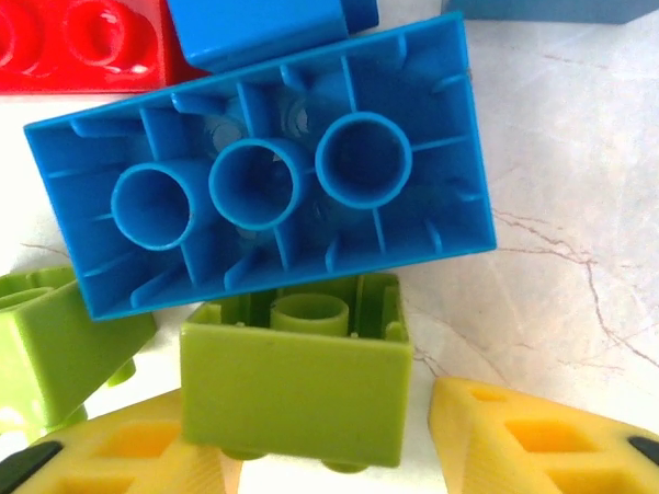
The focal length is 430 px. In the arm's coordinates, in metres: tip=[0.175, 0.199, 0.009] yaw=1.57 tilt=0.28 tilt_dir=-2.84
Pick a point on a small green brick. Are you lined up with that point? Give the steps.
Small green brick: at (318, 395)
Where the gripper would land: (340, 394)
Error right in the picture ≈ -0.001 m
Error up in the picture ≈ 0.018 m
Picture right, in the arm's axes = (cos(yaw), sin(yaw)) = (cos(1.57), sin(1.57)) = (0.001, 1.000)
Picture up, in the arm's axes = (-sin(yaw), cos(yaw)) = (-1.000, 0.001)
Move = error right × picture right + error up × picture up = -0.001 × (0.001, 1.000) + 0.018 × (-1.000, 0.001) = (-0.018, -0.001) m
Goal = tip + move = (0.175, 0.199) + (-0.018, -0.001) = (0.157, 0.198) m
Distance to move = √((-0.018)² + (-0.001)²) = 0.018 m
Lined up (within 0.02 m)? 0.018 < 0.02, so yes
